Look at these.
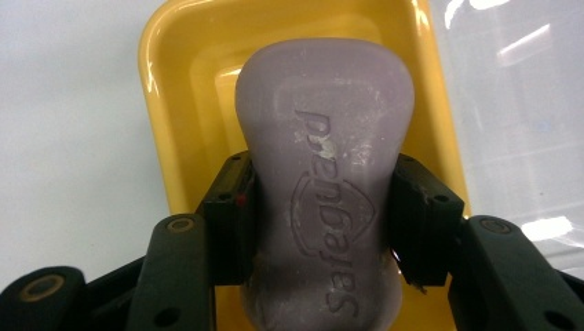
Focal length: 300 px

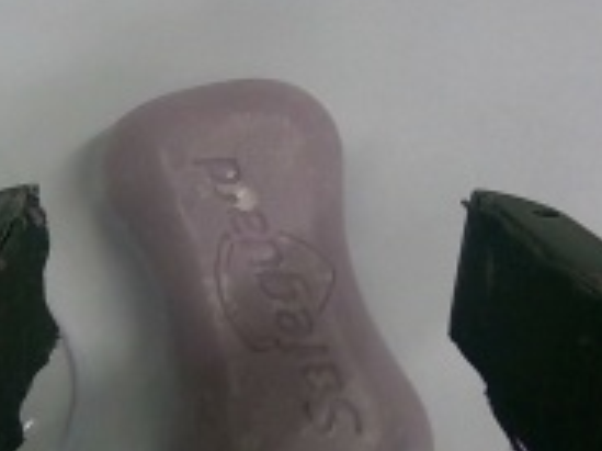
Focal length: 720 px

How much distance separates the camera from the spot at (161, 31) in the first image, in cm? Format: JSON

{"result_cm": 9.0}

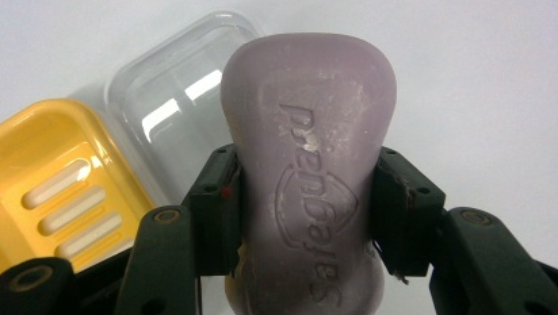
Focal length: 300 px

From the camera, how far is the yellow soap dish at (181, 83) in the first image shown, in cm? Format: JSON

{"result_cm": 10.3}

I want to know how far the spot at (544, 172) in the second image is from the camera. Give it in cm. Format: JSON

{"result_cm": 18.7}

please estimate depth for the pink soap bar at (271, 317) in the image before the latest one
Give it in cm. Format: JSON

{"result_cm": 13.0}

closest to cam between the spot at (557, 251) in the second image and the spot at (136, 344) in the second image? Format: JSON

{"result": "spot at (557, 251) in the second image"}

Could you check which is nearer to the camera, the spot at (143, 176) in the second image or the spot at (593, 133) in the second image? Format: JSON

{"result": "spot at (143, 176) in the second image"}

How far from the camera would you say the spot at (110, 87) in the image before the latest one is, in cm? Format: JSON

{"result_cm": 16.9}

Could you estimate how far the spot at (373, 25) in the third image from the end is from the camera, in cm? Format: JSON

{"result_cm": 10.6}

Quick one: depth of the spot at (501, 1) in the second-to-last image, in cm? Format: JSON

{"result_cm": 19.8}

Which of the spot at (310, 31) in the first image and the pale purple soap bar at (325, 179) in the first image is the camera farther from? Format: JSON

{"result": "spot at (310, 31) in the first image"}

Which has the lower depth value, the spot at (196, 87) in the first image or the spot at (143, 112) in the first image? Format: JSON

{"result": "spot at (196, 87) in the first image"}

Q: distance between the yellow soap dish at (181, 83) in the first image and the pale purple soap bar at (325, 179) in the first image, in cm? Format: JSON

{"result_cm": 6.5}

